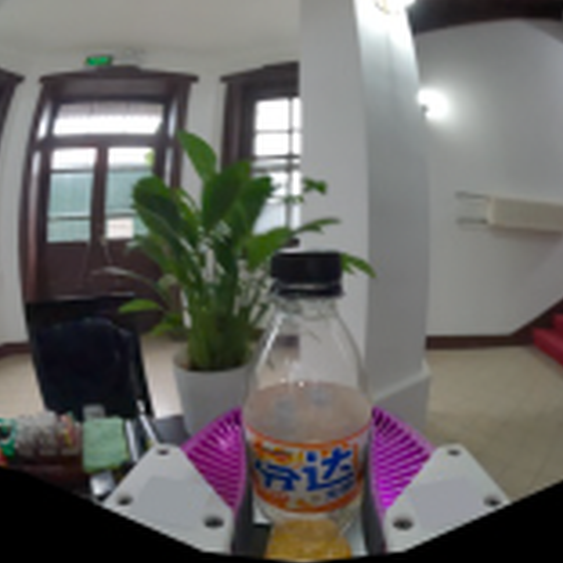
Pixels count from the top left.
How far is the spot at pixel [124, 81] beyond the spot at pixel [467, 424] as seen from the camera?
A) 0.66 m B) 1.95 m C) 1.14 m D) 3.35 m
=> C
Estimate the distance that separates the spot at pixel [124, 81] and the spot at pixel [409, 41].
A) 1.52 m B) 0.76 m C) 3.02 m
=> C
What's nearer the camera in this picture, the spot at pixel [185, 225] or the spot at pixel [268, 27]?
A) the spot at pixel [185, 225] B) the spot at pixel [268, 27]
=> A
Give me the range from the camera to the spot at pixel [409, 41].
A) 2.37 m B) 0.54 m C) 0.26 m D) 1.13 m
=> D
